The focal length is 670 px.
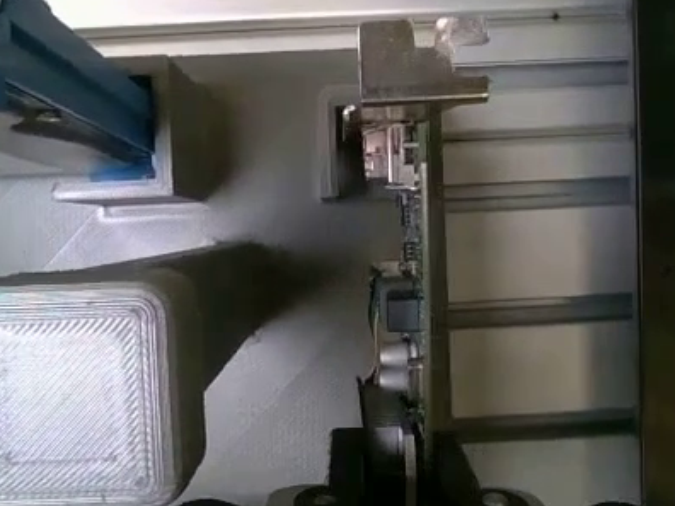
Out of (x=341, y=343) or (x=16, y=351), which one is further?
(x=341, y=343)

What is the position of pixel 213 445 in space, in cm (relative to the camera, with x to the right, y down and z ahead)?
(-4.1, 6.4, 22.3)

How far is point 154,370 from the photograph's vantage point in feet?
0.271

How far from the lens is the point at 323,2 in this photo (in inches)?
8.80

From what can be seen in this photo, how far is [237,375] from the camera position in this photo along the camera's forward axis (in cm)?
22.2

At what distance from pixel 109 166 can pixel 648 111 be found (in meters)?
0.164

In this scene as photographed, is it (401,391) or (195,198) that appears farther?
(195,198)

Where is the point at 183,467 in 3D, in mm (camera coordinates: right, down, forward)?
(-20, 27, 86)

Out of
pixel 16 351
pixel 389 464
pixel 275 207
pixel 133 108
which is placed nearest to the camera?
pixel 16 351

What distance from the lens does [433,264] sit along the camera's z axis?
144mm

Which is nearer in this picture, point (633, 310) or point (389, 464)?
point (389, 464)

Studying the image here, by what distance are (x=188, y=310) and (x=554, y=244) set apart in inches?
6.52

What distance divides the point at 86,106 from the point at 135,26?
0.098 meters

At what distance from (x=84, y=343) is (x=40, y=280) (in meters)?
0.011

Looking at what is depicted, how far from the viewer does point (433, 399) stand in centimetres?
14.5

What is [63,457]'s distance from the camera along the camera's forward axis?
3.20 inches

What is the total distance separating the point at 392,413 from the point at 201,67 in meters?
0.134

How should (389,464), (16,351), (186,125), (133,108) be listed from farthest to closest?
1. (186,125)
2. (133,108)
3. (389,464)
4. (16,351)

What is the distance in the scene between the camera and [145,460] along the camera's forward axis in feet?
0.269

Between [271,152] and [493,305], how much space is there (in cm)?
9.1

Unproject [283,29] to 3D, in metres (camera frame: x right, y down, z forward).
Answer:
(-0.018, -0.075, 0.224)

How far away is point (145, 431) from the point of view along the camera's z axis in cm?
8.2

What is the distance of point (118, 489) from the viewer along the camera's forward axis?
82mm
